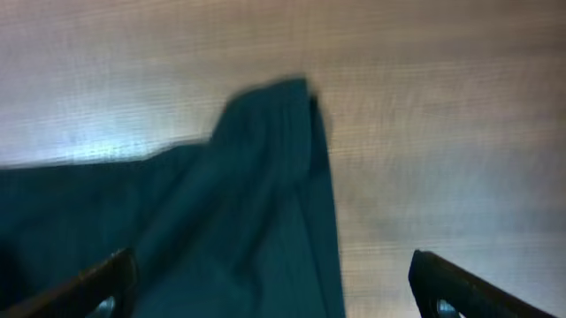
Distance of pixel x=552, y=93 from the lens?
About 18.5 centimeters.
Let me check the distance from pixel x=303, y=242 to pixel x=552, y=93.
They're about 19.1 centimeters apart.
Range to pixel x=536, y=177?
Approximately 18.6 centimeters.
